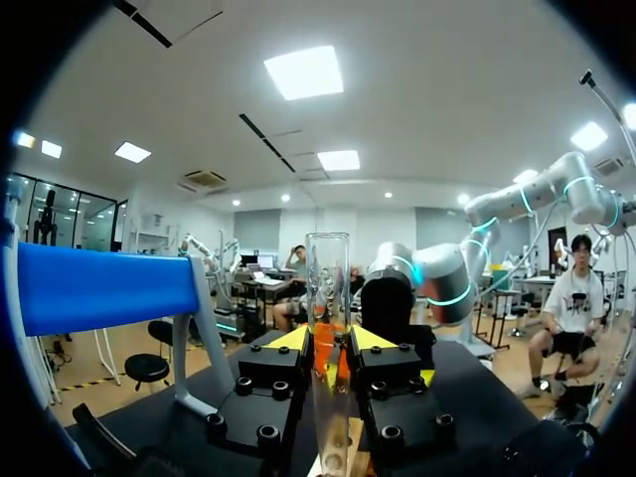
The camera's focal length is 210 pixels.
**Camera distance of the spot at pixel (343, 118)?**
209.1cm

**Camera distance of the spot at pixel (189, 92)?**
131.0cm

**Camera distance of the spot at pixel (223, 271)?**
264.9cm

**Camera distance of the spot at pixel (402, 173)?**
351.8cm

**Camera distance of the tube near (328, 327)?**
9.0cm

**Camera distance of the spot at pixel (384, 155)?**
292.0cm

